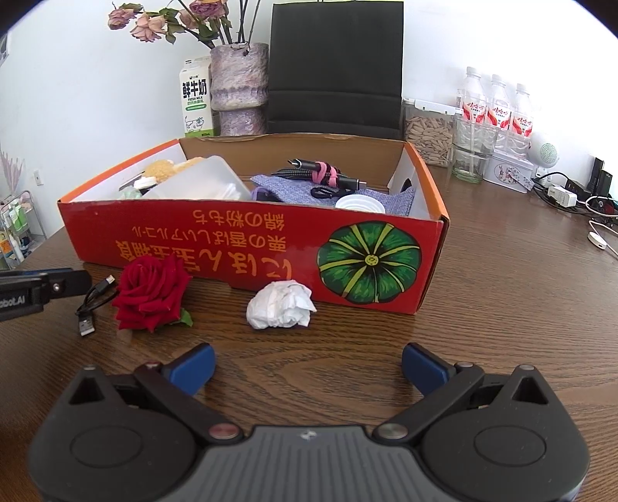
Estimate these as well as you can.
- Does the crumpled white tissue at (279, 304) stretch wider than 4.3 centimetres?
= no
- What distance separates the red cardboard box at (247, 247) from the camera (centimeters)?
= 17.4
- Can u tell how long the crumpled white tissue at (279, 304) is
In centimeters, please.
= 4.0
